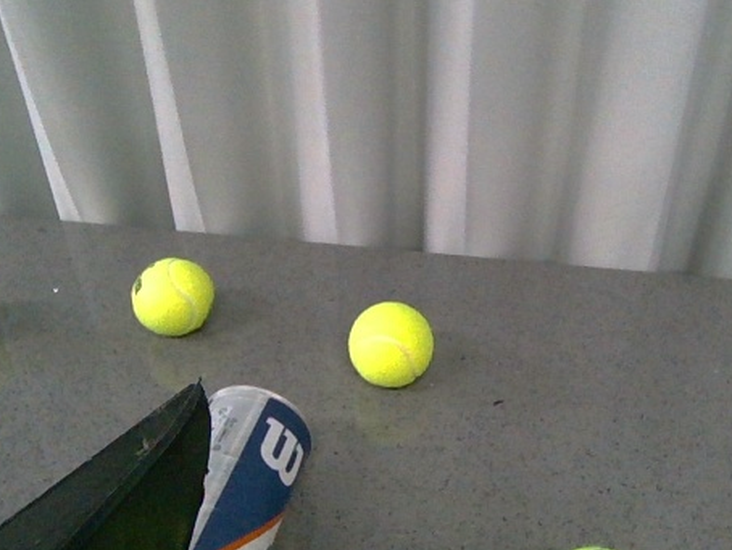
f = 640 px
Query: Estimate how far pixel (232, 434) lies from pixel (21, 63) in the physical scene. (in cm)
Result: Approximately 47.3cm
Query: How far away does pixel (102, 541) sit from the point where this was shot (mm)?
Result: Approximately 76mm
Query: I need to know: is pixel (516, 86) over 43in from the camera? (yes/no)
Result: No
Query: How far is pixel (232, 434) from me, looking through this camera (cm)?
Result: Approximately 38.9cm
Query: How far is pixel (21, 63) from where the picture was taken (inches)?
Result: Approximately 25.5in
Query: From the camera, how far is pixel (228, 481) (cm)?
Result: Approximately 36.2cm
